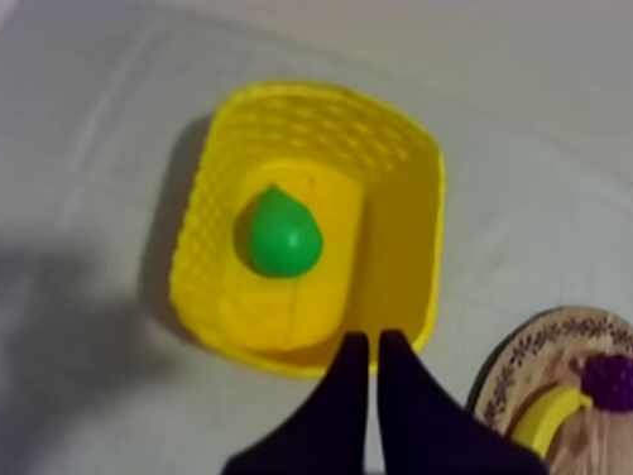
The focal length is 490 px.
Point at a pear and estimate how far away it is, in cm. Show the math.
Pixel: (282, 233)
Endpoints: (285, 192), (285, 277)
Span in the image = 277 - 192 = 85 px
Real span ≈ 7.3 cm
Distance = focal length * real span / span in the image = 490 * 7.3 / 85 = 42.1 cm
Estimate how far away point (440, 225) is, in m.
0.385
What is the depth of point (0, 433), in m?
0.317
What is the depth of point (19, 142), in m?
0.406
